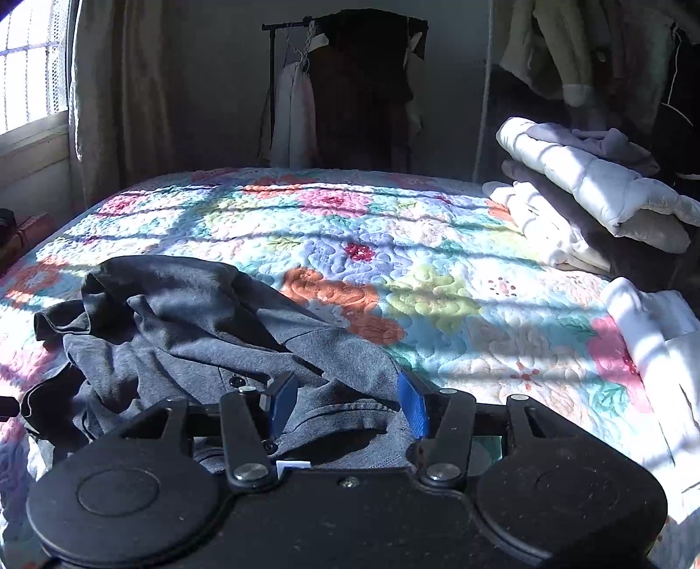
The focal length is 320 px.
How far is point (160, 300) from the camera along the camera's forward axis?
0.980 feet

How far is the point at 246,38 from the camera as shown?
898mm

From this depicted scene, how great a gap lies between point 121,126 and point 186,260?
1.014 m

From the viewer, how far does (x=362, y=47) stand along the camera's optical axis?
2.753ft

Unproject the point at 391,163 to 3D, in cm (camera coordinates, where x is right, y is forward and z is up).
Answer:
(16.2, 109.6, 50.8)

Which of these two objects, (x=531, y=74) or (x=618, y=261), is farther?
(x=531, y=74)

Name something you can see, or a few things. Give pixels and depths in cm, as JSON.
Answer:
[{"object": "white puffer jacket", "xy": [613, 193], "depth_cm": 32.1}]

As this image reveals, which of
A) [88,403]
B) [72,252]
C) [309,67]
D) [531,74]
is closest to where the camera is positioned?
[88,403]

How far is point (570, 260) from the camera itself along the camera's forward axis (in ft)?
1.495

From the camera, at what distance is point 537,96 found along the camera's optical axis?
0.803 m

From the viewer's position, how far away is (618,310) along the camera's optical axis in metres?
0.337

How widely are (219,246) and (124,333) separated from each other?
22.8 cm

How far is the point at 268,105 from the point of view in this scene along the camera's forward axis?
1.085 meters

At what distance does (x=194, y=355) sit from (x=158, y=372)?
4.0 centimetres

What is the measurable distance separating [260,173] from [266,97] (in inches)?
20.90

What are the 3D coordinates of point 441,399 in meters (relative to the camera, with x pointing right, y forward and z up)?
(0.029, 0.095, -0.029)

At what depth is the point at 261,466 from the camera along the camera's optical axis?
0.058 meters

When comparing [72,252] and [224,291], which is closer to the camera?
[224,291]
